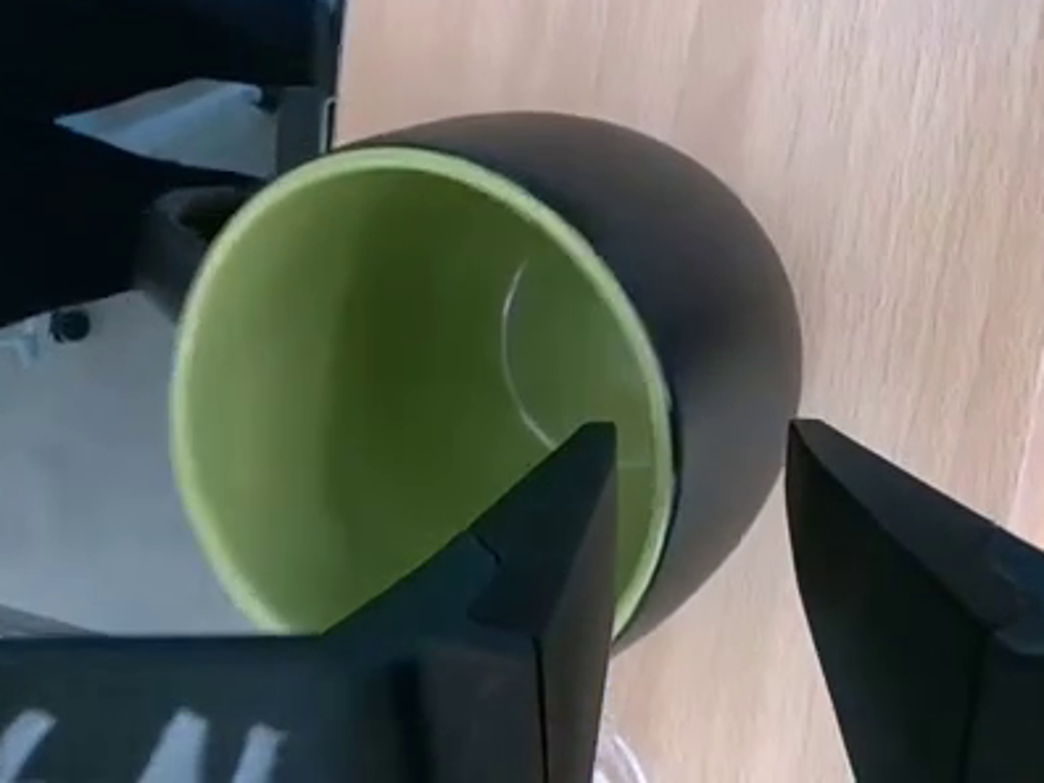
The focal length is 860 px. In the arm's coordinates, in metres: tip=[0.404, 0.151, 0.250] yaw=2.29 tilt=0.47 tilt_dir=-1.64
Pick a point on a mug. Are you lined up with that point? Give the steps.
Mug: at (407, 365)
Going straight down, the gripper lands at: (826, 370)
Offset right in the image ≈ -0.069 m
Offset up in the image ≈ 0.006 m
Image right, in the arm's axes = (cos(yaw), sin(yaw)) = (cos(2.29), sin(2.29)) = (-0.659, 0.752)
Image up, in the arm's axes = (-sin(yaw), cos(yaw)) = (-0.752, -0.659)
Move = offset right × image right + offset up × image up = -0.069 × (-0.659, 0.752) + 0.006 × (-0.752, -0.659) = (0.041, -0.056) m
Goal = tip + move = (0.404, 0.151) + (0.041, -0.056) = (0.445, 0.095) m
Distance to move = √(0.041² + (-0.056)²) = 0.069 m
Lined up (within 0.02 m)? 0.069 ≥ 0.02, so no
